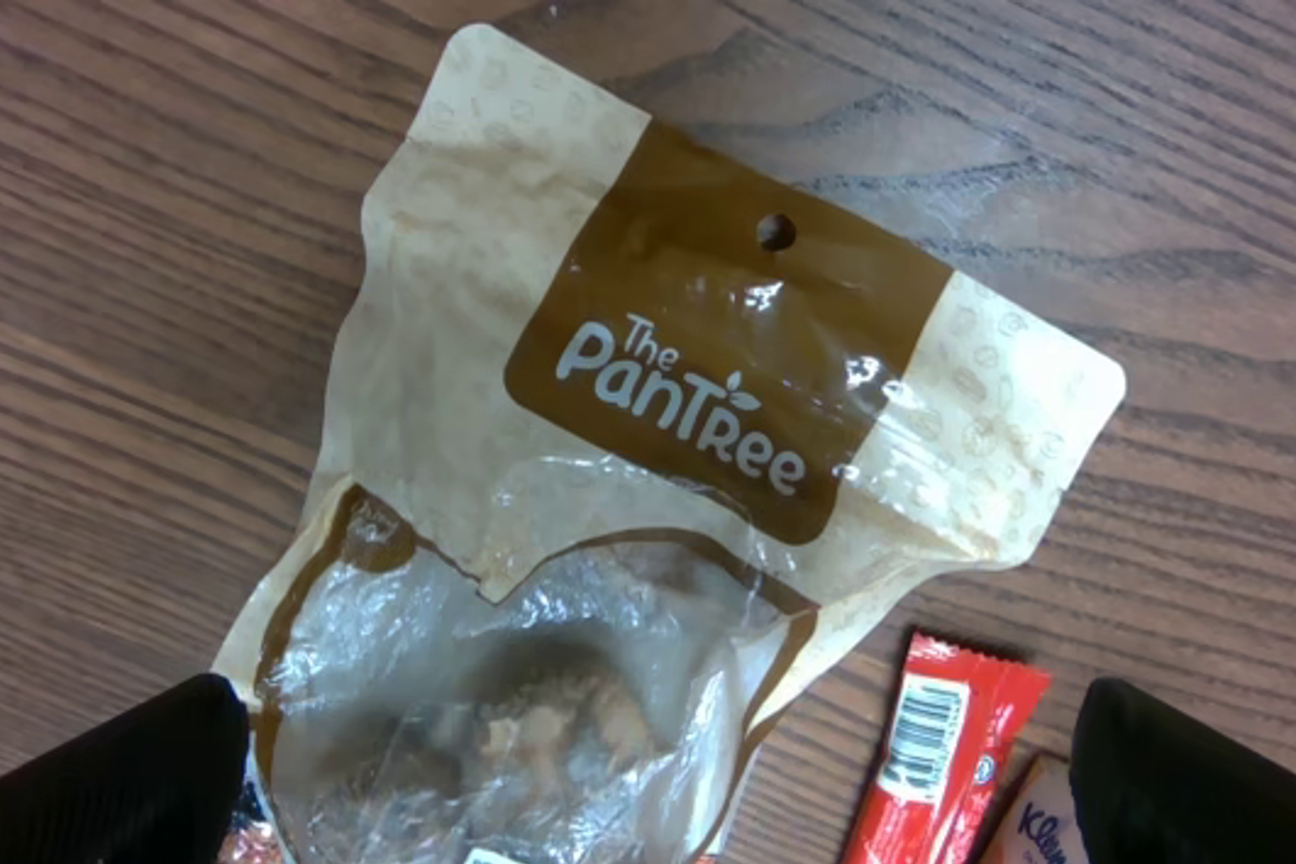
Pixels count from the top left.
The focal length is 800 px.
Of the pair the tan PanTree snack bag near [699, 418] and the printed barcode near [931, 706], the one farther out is the printed barcode.
